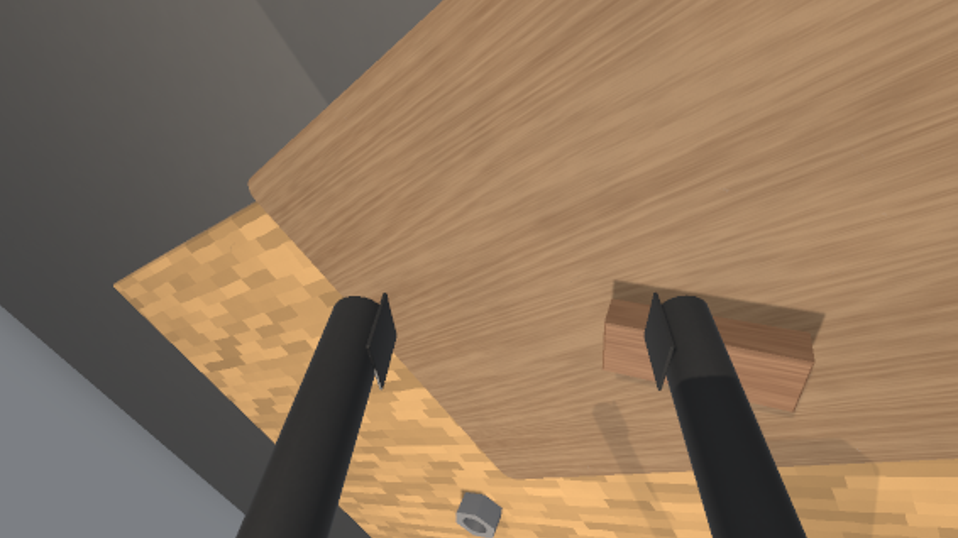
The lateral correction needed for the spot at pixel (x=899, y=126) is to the right.
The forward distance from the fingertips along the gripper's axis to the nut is 115mm.
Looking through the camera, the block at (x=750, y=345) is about 226mm away.
